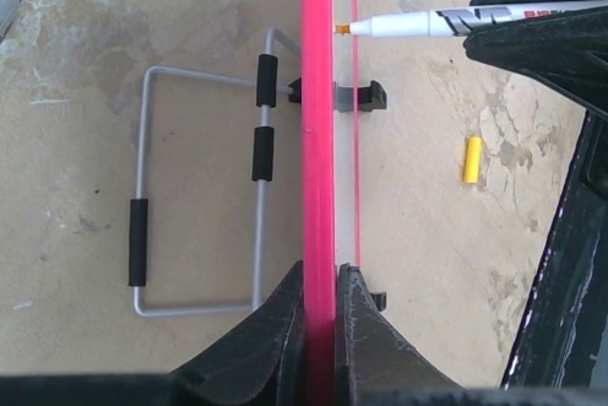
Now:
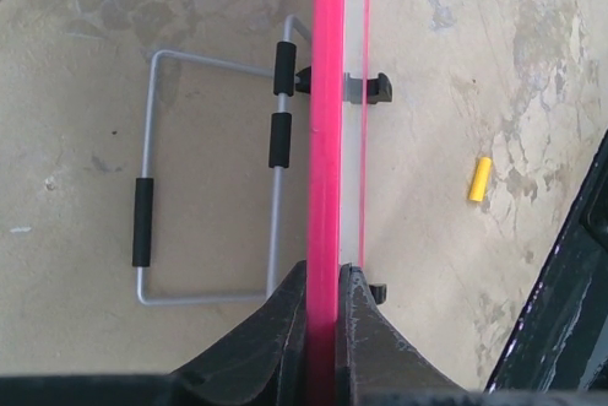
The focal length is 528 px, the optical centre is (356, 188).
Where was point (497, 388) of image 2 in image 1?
[519, 360]
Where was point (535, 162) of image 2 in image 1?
[526, 130]
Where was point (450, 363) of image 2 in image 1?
[469, 344]
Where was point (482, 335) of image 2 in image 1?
[497, 311]
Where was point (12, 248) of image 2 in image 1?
[19, 324]
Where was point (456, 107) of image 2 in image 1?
[437, 92]
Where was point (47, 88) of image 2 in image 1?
[21, 162]
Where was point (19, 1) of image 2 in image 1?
out of view
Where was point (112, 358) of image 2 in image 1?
out of view
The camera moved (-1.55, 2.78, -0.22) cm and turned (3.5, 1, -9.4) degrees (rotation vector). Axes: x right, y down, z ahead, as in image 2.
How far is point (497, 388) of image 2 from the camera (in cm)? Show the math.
Match in image 1: (519, 360)
Lens distortion: small
With the camera's turn undone = (519, 360) rotated by (-3.5, -1, 9.4) degrees = (479, 420)
Parallax in y = 420 − 388 = 32 px
Pixels from centre = 420 − 188 = 232 px
Depth = (focal length × move down − pixels from centre × move ahead) ÷ parallax = (528 × 2.78 − 232 × (-0.22)) ÷ 32 = (1467.84 − (-51.04)) ÷ 32 = 1518.88 ÷ 32 = 47.5 cm
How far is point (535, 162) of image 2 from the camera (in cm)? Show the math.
Match in image 1: (526, 130)
Lens distortion: small
With the camera's turn undone = (526, 130) rotated by (-3.5, -1, 9.4) degrees = (520, 190)
Parallax in y = 190 − 162 = 28 px
Pixels from centre = 190 − 188 = 2 px
Depth = (focal length × move down − pixels from centre × move ahead) ÷ parallax = (528 × 2.78 − 2 × (-0.22)) ÷ 28 = (1467.84 − (-0.44)) ÷ 28 = 1468.28 ÷ 28 = 52.4 cm
